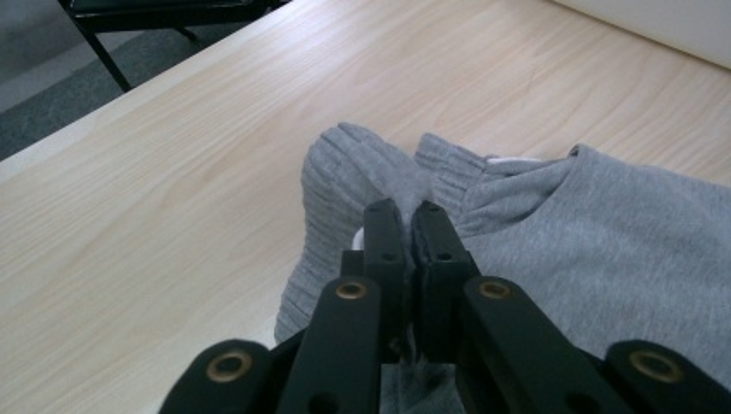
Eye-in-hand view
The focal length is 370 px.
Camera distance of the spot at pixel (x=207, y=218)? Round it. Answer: 25cm
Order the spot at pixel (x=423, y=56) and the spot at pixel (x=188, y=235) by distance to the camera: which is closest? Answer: the spot at pixel (x=188, y=235)
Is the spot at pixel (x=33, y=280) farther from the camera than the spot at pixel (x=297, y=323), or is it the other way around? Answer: the spot at pixel (x=33, y=280)
